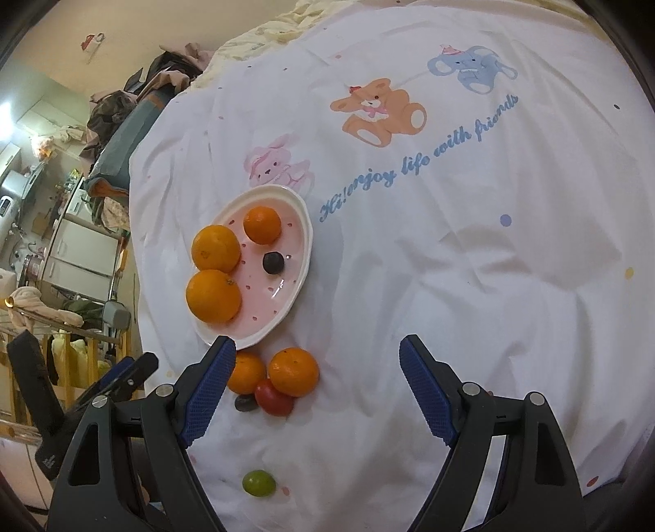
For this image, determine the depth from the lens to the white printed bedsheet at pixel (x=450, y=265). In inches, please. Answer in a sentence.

The image puts the white printed bedsheet at pixel (x=450, y=265) at a depth of 7.2in.

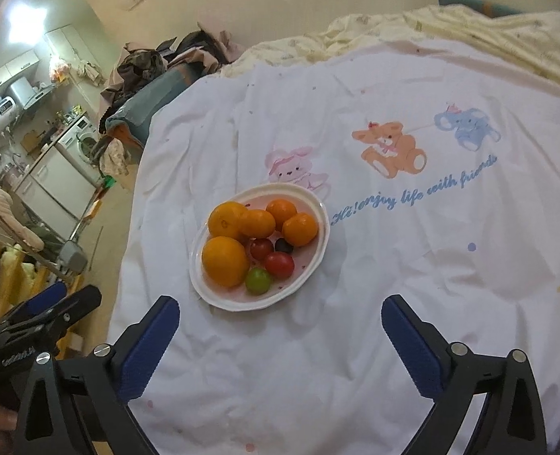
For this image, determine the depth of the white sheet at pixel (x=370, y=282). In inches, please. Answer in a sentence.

The image puts the white sheet at pixel (x=370, y=282) at a depth of 9.4in.

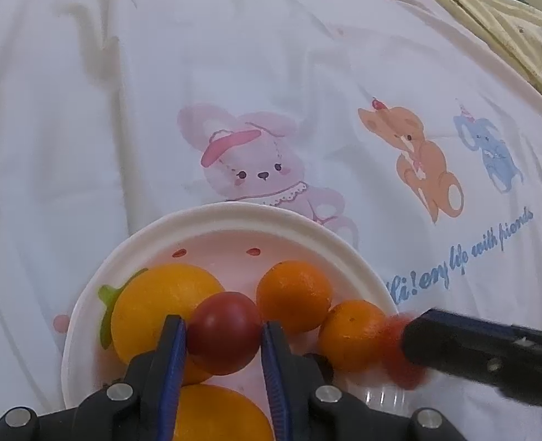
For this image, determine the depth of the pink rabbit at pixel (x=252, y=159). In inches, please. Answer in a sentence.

The image puts the pink rabbit at pixel (x=252, y=159) at a depth of 9.8in.

